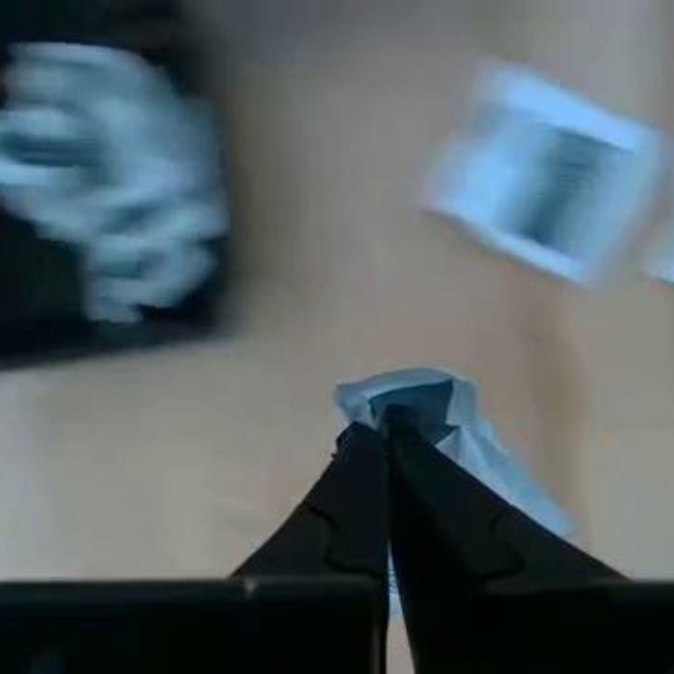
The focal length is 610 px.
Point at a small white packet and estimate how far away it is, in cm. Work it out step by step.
Location: (547, 167)
Opposite edges: (458, 134), (637, 218)
Span in pixels = √((637 - 458)² + (218 - 134)²) = 198 px
Physical span ≈ 6.3 cm
Distance = focal length · physical span / span in pixels = 610 · 6.3 / 198 = 19.4 cm
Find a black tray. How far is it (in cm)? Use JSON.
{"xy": [10, 321], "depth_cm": 23.7}
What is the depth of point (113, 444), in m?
0.236
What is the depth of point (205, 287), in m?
0.209
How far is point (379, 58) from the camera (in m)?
0.202
